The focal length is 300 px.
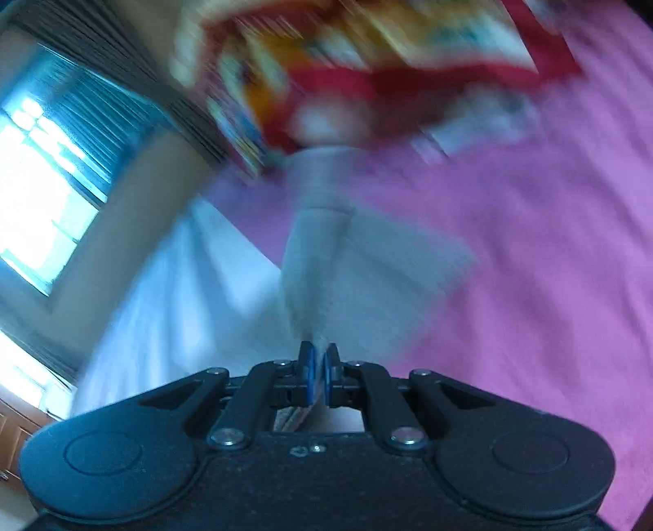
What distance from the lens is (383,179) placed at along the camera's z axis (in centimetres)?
32.3

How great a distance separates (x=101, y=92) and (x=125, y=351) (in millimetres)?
2271

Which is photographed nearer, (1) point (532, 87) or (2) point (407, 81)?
(1) point (532, 87)

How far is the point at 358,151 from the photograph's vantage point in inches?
15.86

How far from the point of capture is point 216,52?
41.4 cm

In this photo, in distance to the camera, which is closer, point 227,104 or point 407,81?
point 407,81

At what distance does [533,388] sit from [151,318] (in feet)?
2.502

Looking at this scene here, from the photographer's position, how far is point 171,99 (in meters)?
1.577

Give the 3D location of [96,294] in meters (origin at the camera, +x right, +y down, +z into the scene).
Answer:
(-1.555, 0.096, 1.756)

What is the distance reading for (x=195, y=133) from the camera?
1708mm

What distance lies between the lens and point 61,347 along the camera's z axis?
64.59 inches

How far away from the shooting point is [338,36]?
275 mm

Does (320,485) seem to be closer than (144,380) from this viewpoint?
Yes

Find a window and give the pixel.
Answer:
[41, 172]

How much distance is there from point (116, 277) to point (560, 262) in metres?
2.266

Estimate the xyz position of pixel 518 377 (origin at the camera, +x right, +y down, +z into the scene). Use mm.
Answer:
(101, 48, 122)

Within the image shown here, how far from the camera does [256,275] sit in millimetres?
387

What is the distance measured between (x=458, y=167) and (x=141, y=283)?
127.1 centimetres
